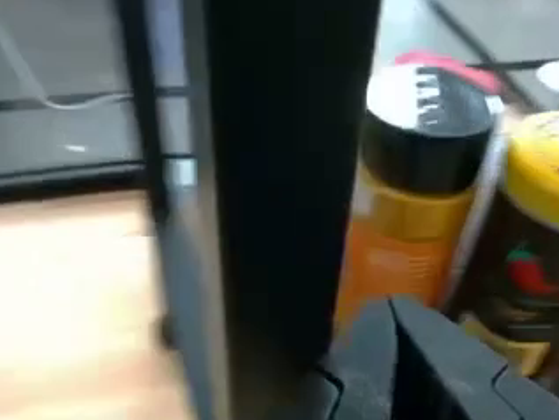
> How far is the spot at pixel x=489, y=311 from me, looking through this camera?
That's 19.0 centimetres.
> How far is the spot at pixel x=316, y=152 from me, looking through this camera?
That's 6.9 centimetres.
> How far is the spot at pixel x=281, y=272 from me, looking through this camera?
That's 7.9 centimetres.
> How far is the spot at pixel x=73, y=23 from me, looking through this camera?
That's 244.8 centimetres.
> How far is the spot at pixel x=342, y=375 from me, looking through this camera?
That's 7.1 centimetres.
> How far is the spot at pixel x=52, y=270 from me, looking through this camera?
That's 41.2 centimetres.
